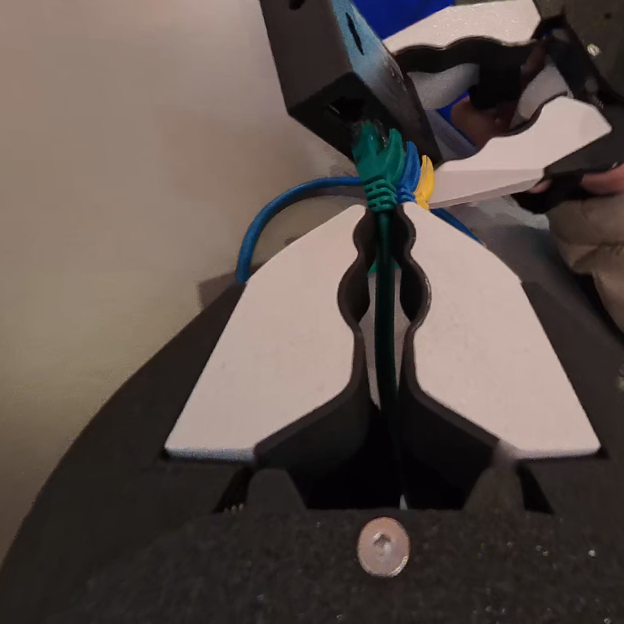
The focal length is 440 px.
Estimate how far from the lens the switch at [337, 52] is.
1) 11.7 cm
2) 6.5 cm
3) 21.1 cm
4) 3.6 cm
1) 11.7 cm
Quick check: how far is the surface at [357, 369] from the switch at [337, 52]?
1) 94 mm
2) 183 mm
1) 94 mm
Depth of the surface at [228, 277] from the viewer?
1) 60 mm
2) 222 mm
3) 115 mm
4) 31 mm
2) 222 mm
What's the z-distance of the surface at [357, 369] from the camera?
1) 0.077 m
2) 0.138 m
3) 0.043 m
1) 0.077 m
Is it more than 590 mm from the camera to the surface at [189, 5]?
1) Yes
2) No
2) No
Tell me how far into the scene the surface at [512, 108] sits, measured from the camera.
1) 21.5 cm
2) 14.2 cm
1) 21.5 cm
